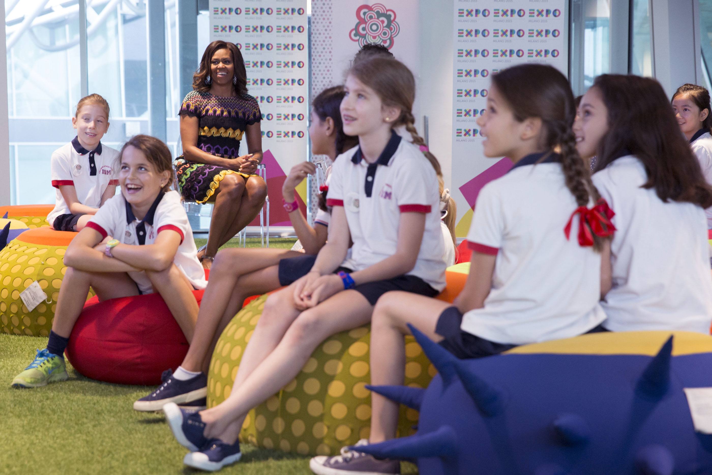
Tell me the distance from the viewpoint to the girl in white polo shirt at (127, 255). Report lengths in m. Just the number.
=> 3.513
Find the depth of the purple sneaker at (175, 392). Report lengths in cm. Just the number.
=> 329.5
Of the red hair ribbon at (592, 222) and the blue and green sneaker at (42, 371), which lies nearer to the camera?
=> red hair ribbon
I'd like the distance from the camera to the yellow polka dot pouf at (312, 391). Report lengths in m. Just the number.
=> 2.971
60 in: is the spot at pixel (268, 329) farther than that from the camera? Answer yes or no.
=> Yes.
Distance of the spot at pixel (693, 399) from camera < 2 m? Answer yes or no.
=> No.
